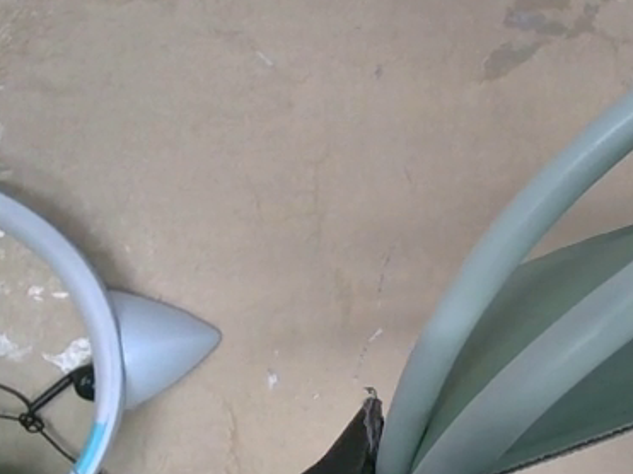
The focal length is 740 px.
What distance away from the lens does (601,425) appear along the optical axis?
3.43 inches

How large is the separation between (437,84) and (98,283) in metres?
0.180

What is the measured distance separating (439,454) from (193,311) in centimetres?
27.9

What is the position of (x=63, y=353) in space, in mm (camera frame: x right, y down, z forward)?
(-112, 54, 356)

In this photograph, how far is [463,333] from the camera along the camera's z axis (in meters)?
0.097

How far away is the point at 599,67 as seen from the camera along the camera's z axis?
365 mm

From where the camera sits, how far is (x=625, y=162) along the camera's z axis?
0.365 meters

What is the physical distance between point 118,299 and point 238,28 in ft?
0.443

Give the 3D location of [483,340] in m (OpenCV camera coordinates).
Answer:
(0.024, 0.015, 0.103)

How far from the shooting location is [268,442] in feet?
1.175

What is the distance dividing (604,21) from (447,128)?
0.332 ft

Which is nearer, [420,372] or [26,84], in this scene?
[420,372]

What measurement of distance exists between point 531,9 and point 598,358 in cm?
32.3

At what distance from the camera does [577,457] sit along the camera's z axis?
0.363 meters

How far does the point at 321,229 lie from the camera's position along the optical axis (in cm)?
36.0

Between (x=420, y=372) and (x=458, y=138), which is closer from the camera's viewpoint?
(x=420, y=372)

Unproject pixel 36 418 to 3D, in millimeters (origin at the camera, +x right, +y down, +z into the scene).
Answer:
(-123, 82, 351)

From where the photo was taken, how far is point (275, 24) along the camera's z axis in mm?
361

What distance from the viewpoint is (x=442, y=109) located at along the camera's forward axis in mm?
362

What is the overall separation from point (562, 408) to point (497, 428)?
12 millimetres

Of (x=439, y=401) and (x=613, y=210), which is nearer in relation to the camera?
(x=439, y=401)
